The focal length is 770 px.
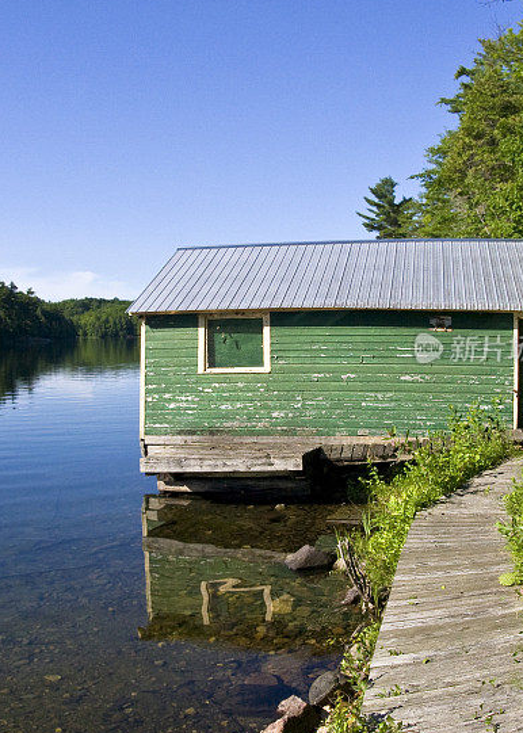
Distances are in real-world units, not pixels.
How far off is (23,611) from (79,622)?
3.08 ft

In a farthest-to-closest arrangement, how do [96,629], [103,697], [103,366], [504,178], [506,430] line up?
1. [103,366]
2. [504,178]
3. [506,430]
4. [96,629]
5. [103,697]

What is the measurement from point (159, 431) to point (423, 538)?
28.1 ft

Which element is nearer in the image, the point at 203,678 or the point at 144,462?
the point at 203,678

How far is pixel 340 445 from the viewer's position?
14.7 metres

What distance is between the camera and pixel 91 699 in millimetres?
7614

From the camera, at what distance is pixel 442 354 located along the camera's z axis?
14.9 meters

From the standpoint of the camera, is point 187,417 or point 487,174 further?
point 487,174

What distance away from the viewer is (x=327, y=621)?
9.31 metres

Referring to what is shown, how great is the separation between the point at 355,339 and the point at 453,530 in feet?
23.7

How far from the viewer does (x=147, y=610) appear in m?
10.2

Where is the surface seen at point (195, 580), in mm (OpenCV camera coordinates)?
(-974, 3164, 11423)

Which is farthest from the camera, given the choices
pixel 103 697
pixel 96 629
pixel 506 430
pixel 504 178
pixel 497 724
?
pixel 504 178

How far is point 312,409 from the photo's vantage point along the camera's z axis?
15144mm

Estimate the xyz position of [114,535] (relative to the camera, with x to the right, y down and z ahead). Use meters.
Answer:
(-2.71, 3.12, 14.19)

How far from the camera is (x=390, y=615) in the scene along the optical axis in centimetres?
618

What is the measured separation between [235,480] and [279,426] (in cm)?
146

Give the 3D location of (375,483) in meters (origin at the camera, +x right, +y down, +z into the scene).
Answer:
(1.84, 1.87, 12.43)

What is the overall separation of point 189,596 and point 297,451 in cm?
440

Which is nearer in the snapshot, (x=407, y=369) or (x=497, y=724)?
(x=497, y=724)

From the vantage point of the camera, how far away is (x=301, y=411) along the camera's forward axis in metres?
15.2

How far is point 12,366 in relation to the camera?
202 ft

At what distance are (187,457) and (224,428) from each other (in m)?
1.11
